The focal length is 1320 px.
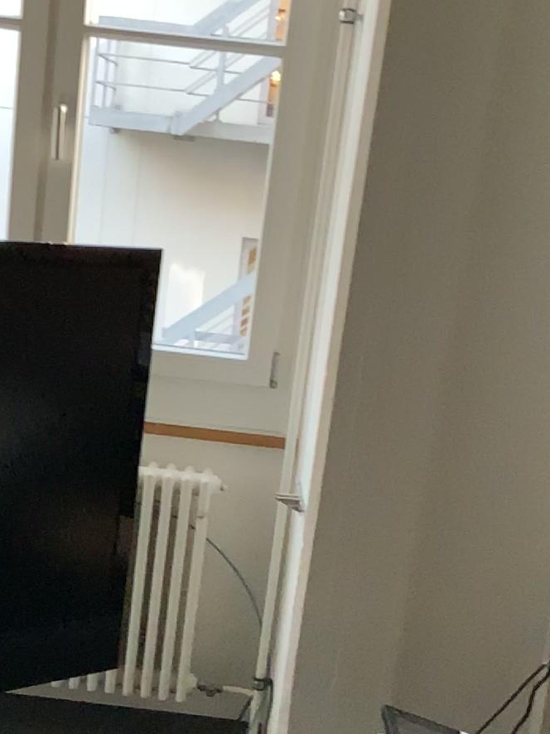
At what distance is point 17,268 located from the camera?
89.9 inches

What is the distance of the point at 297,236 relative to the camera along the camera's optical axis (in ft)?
10.5

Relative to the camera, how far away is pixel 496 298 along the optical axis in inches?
109

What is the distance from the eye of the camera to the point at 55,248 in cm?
238

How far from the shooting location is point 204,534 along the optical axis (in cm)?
331

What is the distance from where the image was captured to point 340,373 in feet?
9.04

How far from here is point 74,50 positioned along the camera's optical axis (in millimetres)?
3171

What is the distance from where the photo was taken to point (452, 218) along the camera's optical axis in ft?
8.90

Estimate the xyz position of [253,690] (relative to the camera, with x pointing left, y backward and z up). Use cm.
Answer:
(5, -341, -85)

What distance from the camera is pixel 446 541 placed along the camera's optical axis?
2.85 metres

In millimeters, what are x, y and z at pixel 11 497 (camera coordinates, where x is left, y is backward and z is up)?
(474, -2340, -234)
